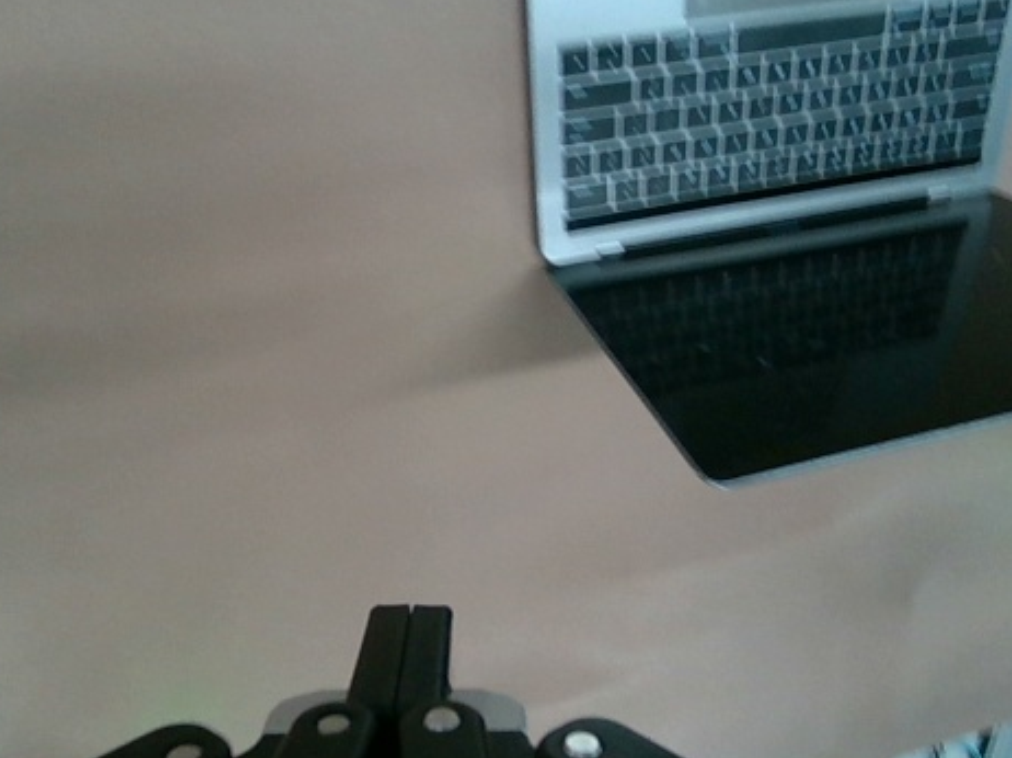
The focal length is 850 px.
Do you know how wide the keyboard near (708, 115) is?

About 9.7 centimeters.

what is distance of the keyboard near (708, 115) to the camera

About 47.0 centimeters.

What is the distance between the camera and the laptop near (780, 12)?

About 45.3 centimeters.

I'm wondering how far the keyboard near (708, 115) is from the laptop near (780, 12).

About 6.4 centimeters.

